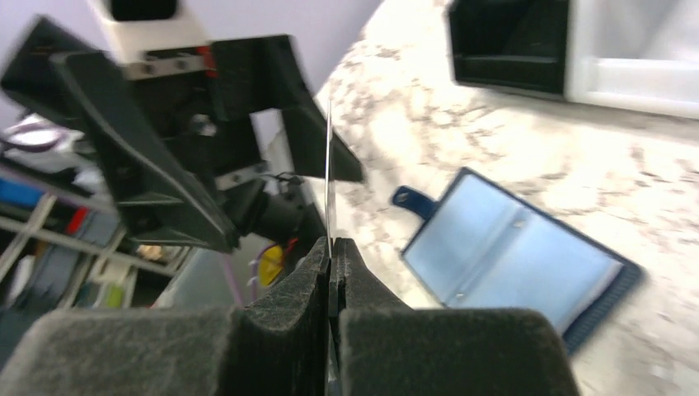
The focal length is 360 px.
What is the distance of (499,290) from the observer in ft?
0.818

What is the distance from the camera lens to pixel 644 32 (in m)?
0.238

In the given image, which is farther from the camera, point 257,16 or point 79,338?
point 257,16

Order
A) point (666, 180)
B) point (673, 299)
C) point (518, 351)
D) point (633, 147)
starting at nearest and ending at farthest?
1. point (518, 351)
2. point (673, 299)
3. point (666, 180)
4. point (633, 147)

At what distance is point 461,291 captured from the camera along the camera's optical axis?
0.273 m

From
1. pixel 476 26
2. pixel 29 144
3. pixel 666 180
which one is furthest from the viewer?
pixel 29 144

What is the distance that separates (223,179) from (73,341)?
0.225m

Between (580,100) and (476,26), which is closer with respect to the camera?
(580,100)

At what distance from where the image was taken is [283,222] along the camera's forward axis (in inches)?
19.29

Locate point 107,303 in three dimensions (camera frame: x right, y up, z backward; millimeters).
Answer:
(-1478, -619, -2135)

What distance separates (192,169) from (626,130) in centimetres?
28.5

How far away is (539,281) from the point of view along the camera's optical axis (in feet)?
0.757

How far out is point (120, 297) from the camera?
224.2cm

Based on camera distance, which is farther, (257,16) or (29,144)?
(257,16)

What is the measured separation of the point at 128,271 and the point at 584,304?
9.134 ft

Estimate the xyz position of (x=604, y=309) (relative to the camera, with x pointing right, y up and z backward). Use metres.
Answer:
(0.143, -0.062, -0.200)

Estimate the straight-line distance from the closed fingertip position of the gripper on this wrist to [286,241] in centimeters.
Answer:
36.7

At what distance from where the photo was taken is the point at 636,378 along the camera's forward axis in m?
0.183

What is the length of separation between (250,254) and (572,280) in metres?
0.494

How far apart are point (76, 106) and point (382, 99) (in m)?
0.374

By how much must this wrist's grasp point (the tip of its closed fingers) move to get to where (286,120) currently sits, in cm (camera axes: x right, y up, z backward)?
(-4.0, 7.5, -10.4)

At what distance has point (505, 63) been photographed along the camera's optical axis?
284mm

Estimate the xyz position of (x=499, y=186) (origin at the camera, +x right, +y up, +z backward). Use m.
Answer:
(0.119, 0.011, -0.287)

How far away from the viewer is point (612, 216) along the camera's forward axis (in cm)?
22.2

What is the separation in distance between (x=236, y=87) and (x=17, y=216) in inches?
109.07

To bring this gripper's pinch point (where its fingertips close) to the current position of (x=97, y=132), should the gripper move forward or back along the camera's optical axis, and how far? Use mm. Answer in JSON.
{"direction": "forward", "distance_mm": 30}

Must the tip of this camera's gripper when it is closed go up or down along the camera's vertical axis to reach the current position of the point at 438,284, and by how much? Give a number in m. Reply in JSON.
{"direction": "down", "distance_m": 0.049}
